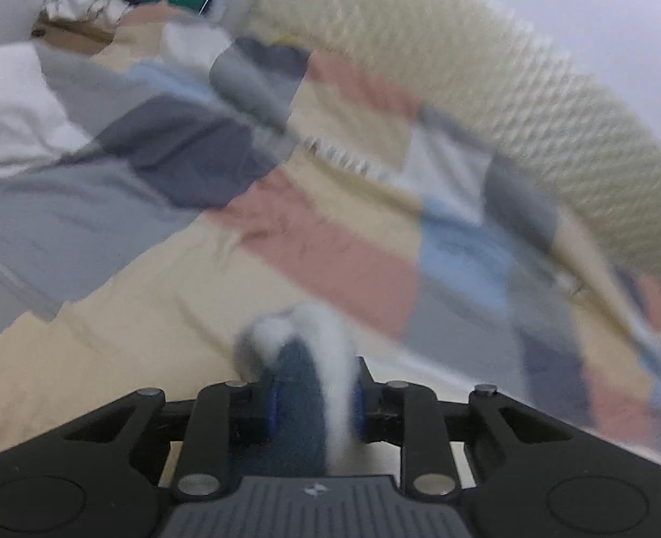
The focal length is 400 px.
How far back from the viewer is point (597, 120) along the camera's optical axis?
3.058 feet

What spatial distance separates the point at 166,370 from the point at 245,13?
113.7 centimetres

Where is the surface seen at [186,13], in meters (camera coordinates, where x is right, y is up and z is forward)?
(-0.306, 0.551, 0.694)

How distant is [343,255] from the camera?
477 millimetres

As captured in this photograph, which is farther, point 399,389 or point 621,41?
point 621,41

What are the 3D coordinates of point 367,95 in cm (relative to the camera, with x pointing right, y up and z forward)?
(7.5, 34.6, 74.6)

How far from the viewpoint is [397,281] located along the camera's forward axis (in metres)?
0.493

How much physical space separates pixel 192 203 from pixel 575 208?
1114mm

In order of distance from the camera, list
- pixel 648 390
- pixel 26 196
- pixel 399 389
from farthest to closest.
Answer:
1. pixel 648 390
2. pixel 26 196
3. pixel 399 389

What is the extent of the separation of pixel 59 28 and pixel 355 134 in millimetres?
816

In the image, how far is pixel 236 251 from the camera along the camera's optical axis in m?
0.378

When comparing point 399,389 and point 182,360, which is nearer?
point 399,389

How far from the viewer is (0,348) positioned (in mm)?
172

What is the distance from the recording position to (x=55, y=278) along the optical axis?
249 mm

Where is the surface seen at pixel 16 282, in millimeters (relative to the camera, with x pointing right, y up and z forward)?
(-227, -10, 224)

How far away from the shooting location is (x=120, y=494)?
51 mm

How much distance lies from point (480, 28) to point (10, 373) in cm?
118.2

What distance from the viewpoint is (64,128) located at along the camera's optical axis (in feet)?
1.078

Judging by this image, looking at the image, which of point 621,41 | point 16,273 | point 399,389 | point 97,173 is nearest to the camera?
point 399,389

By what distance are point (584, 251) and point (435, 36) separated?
682mm

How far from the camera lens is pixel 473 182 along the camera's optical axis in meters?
0.725

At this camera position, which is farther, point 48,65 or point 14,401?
point 48,65

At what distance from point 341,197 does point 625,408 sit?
0.626 m
